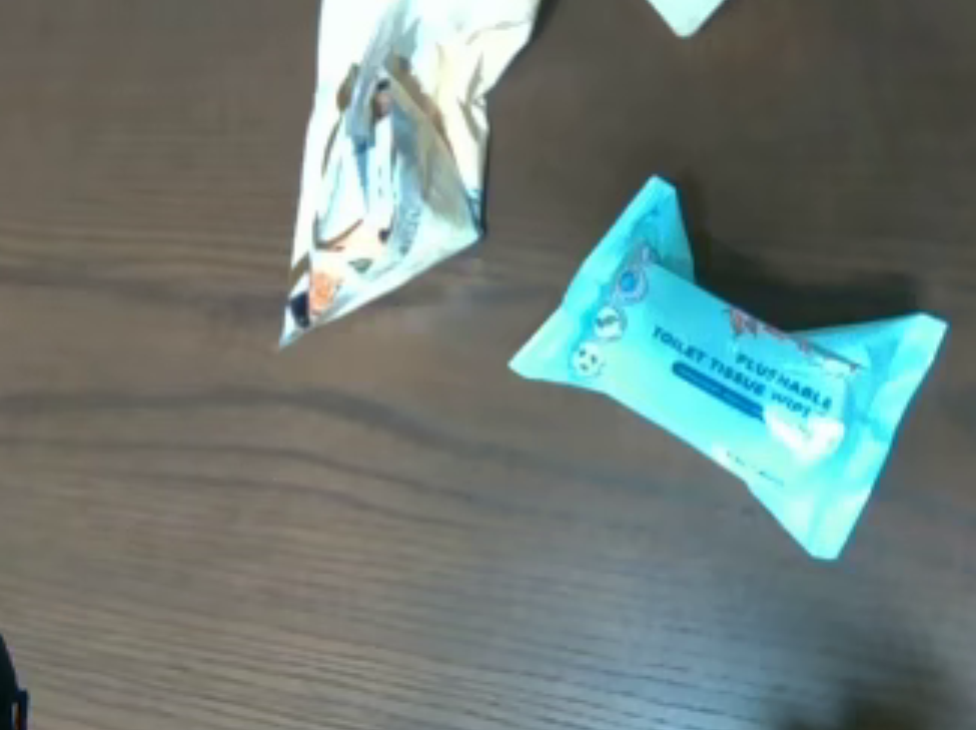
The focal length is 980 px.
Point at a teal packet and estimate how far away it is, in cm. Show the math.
Pixel: (782, 401)
Opposite edges: (586, 258), (890, 446)
Size in the image = √((890 - 586)² + (446 - 258)²) = 357 px
True size ≈ 11.7 cm
Distance = focal length · true size / size in the image = 980 · 11.7 / 357 = 32.1 cm
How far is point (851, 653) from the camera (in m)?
0.328
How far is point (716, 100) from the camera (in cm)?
37.6
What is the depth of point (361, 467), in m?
0.397
